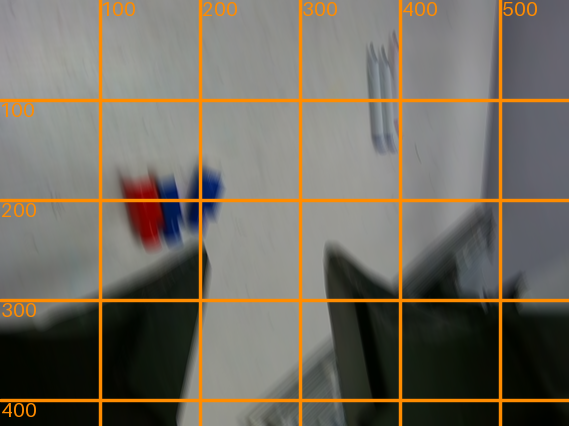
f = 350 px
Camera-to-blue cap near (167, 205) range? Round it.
Approximately 18 cm.
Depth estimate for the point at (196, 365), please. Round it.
About 23 cm from the camera.
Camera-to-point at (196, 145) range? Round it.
21 cm from the camera.
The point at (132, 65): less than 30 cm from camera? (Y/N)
Y
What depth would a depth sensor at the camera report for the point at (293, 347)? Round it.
Roughly 31 cm from the viewpoint.
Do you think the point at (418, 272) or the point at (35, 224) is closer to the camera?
The point at (35, 224).
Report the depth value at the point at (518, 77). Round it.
Depth: 57 cm.
